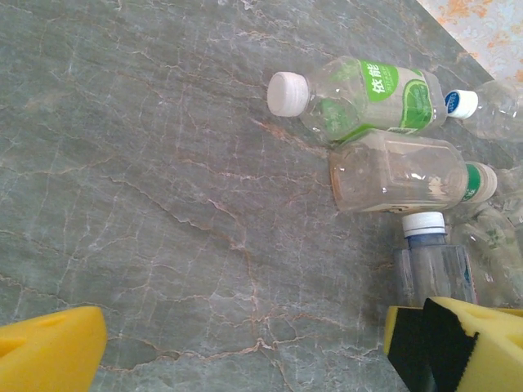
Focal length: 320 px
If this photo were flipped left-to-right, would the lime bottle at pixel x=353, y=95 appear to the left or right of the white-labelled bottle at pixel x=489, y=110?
right
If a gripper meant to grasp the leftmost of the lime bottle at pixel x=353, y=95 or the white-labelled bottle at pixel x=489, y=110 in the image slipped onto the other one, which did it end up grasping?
the white-labelled bottle
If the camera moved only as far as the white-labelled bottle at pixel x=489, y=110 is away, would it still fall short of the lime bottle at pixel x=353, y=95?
no
